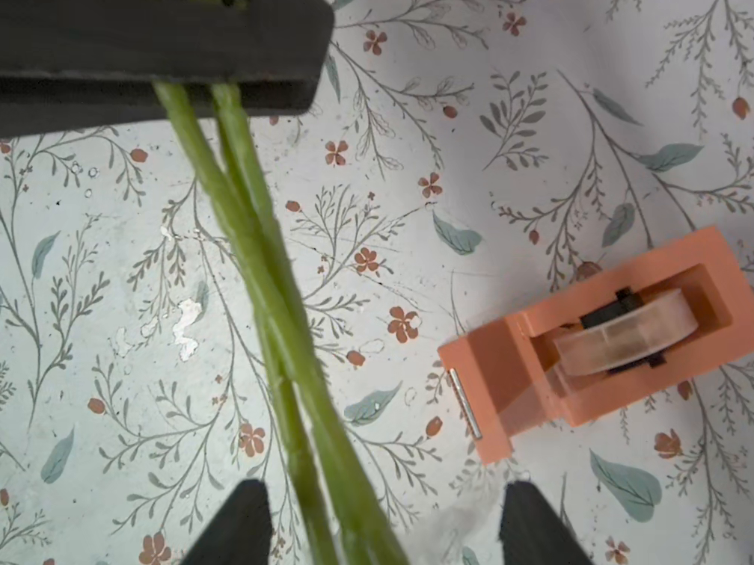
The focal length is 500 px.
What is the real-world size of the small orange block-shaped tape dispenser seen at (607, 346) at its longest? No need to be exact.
112 mm.

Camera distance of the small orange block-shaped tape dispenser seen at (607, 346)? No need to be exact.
178 mm.

